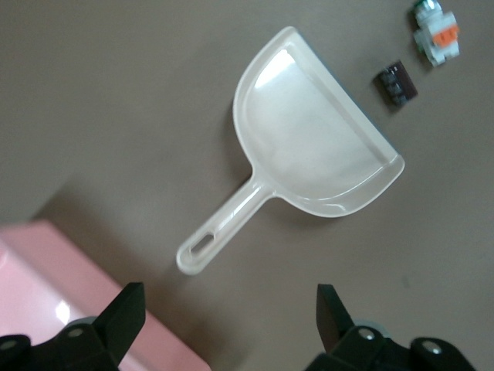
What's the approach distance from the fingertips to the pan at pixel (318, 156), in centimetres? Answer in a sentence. Along the tool axis, the pan at pixel (318, 156) sits beyond the tool tip by 24.1 cm.
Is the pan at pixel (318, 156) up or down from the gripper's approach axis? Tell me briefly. Move up.
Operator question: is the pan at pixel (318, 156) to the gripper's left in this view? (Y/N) N.
